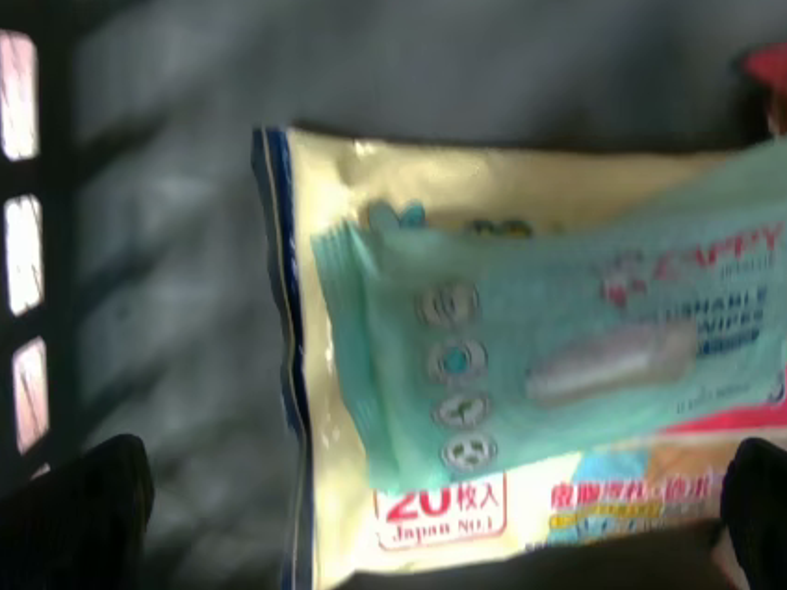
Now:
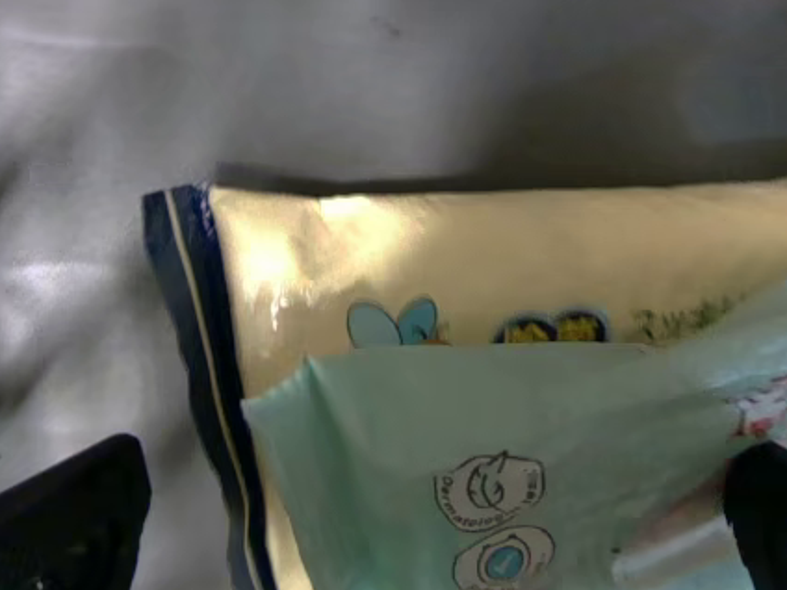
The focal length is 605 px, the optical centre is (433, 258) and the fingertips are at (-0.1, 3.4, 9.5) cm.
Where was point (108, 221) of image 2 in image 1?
[219, 155]
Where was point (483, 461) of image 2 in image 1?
[443, 284]
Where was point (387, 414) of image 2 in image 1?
[390, 252]
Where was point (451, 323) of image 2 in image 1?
[433, 220]
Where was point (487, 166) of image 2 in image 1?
[467, 134]
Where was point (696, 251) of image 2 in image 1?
[591, 189]
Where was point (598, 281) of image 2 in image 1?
[528, 202]
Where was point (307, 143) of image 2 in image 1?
[353, 110]
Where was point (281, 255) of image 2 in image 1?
[329, 171]
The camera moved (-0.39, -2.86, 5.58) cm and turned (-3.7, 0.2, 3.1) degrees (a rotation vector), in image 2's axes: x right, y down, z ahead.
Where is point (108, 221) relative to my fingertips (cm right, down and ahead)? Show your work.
Same point in image 1: (219, 155)
Lens distortion: small
Without the rotation = (219, 155) rotated by (3.7, -0.2, -3.1) degrees = (208, 126)
Parallax in x = 208 - 108 = 100 px
Pixels from centre = 208 - 433 = -225 px
Depth = (focal length * move right - pixels from centre * move ahead) / parallax = (605 * (-0.39) - (-225) * 5.58) / 100 = (-235.95 - (-1255.5)) / 100 = 1019.55 / 100 = 10.2 cm
Right of the camera = (x - centre x) * depth / focal length = (108 - 433) * 10.2 / 605 = -5.5 cm
Down from the camera = (y - centre y) * depth / focal length = (221 - 258) * 10.2 / 605 = -0.6 cm
From the fingertips = (right, down, depth) - fingertips = (-5.5, -0.6, 10.2) - (-0.1, 3.4, 9.5) = (-5.4, -4.0, 0.7) cm
Between the fingers? no
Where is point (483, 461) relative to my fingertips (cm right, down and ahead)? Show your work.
Same point in image 1: (443, 284)
Lens distortion: small
Without the rotation = (443, 284) rotated by (3.7, -0.2, -3.1) degrees = (441, 244)
Parallax in y = 244 - 461 = -217 px
Pixels from centre = 244 - 258 = -14 px
Depth = (focal length * move down - pixels from centre * move ahead) / parallax = (605 * (-2.86) - (-14) * 5.58) / (-217) = (-1730.3 - (-78.12)) / (-217) = -1652.18 / (-217) = 7.6 cm
Right of the camera = (x - centre x) * depth / focal length = (483 - 433) * 7.6 / 605 = 0.6 cm
Down from the camera = (y - centre y) * depth / focal length = (461 - 258) * 7.6 / 605 = 2.6 cm
From the fingertips = (right, down, depth) - fingertips = (0.6, 2.6, 7.6) - (-0.1, 3.4, 9.5) = (0.7, -0.8, -1.9) cm
Between the fingers? maybe
